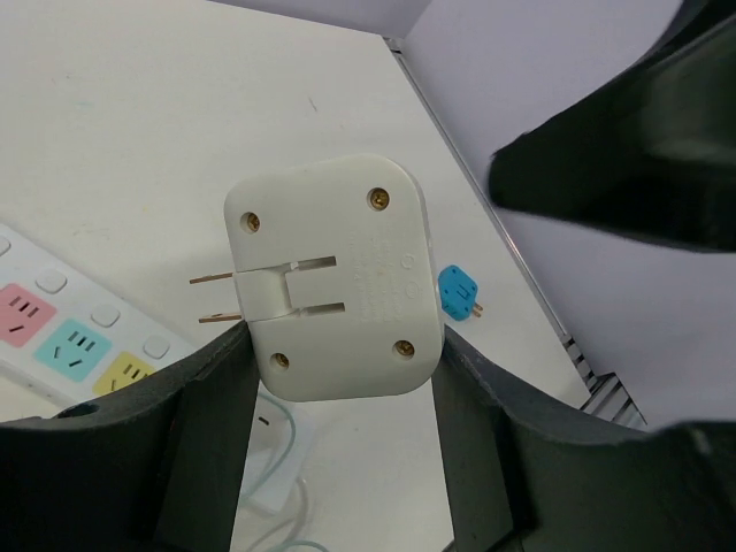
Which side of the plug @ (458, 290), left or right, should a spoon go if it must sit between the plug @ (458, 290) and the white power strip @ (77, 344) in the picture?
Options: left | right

left

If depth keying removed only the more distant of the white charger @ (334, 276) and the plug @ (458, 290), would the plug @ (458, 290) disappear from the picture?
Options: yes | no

yes

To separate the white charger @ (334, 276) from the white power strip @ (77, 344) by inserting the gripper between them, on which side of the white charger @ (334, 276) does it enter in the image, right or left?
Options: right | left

left

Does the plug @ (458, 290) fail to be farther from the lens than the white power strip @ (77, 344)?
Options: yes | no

no

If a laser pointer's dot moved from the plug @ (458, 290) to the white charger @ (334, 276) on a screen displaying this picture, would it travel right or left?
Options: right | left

left

